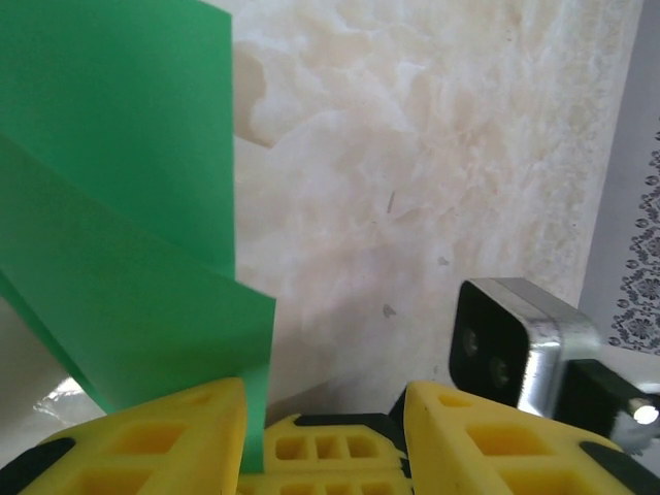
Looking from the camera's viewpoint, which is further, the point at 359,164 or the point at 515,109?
the point at 515,109

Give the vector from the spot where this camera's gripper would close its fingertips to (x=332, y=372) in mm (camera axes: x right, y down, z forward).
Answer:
(3, 18, 80)

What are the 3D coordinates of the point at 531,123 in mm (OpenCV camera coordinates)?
(150, -92, 290)

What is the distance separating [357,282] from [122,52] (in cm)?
11.8

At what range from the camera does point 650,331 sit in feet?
1.88

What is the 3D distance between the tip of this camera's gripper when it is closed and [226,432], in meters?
0.03

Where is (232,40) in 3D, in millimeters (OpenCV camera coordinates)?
(-25, -57, 109)

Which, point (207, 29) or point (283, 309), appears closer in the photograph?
point (207, 29)

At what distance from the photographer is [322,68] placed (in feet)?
0.45

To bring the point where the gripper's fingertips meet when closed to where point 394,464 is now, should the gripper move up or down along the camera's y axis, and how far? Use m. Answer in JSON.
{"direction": "down", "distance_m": 0.030}

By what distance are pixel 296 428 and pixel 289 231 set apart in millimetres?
66

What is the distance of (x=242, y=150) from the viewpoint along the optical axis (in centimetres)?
11.9

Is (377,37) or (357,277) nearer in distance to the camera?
(377,37)

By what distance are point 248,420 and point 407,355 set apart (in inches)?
5.48

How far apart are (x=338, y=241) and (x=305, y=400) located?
6.6cm

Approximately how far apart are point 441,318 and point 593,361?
146mm

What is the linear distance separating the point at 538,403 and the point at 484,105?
0.18 meters

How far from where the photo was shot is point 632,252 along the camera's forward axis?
56.9 cm

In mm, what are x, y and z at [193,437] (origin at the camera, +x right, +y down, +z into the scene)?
(-21, 30, 66)

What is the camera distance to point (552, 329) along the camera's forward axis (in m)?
0.10

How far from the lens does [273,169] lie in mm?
129

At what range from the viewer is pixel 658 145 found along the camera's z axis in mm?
536

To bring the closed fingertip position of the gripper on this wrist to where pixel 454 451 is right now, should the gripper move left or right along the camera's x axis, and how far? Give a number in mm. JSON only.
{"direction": "right", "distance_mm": 19}

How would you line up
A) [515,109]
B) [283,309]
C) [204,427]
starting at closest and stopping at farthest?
1. [204,427]
2. [283,309]
3. [515,109]

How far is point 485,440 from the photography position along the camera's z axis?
0.236 feet

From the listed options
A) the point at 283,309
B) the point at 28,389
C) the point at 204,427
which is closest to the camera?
the point at 204,427

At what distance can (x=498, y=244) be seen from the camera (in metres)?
0.29
